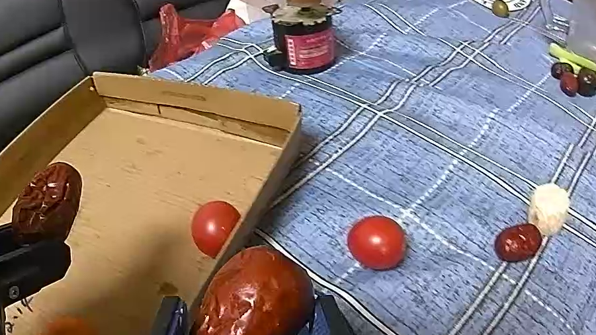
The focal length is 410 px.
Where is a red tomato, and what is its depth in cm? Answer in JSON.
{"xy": [376, 241], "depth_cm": 20.9}
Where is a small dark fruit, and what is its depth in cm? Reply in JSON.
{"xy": [519, 241], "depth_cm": 19.5}
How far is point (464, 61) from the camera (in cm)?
34.4
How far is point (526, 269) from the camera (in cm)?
19.8
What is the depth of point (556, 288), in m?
0.185
